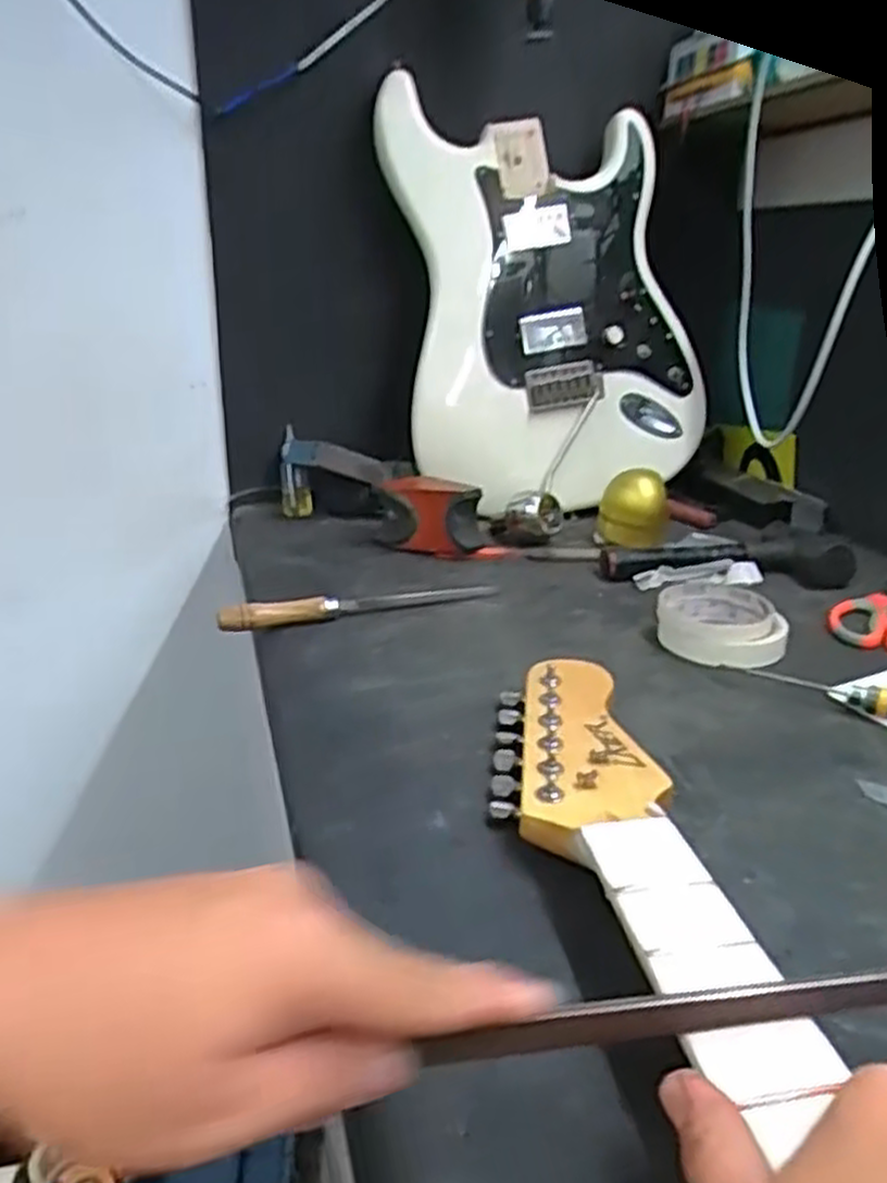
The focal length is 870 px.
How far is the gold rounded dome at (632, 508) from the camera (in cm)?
85.7
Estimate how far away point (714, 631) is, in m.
0.642
